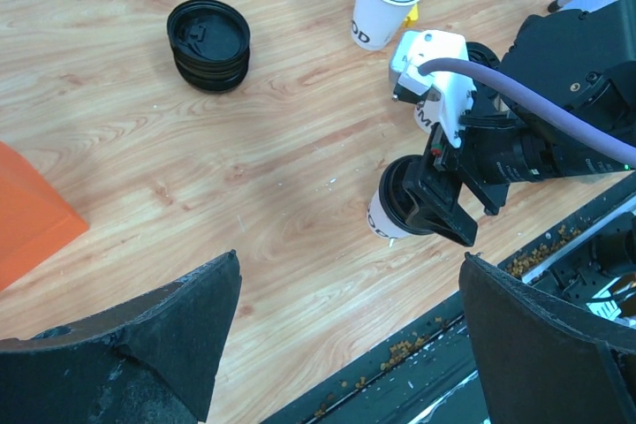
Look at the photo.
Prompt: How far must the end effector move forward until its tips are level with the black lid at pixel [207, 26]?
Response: 0.381 m.

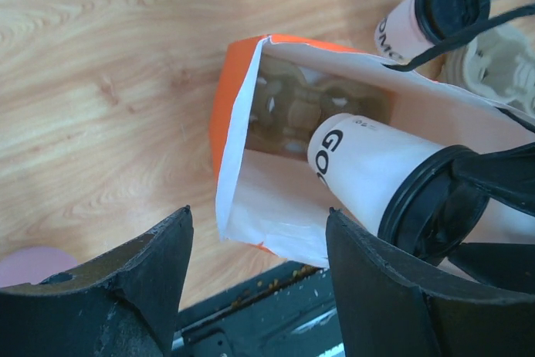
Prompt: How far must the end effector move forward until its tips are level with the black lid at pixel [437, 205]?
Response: 0.028 m.

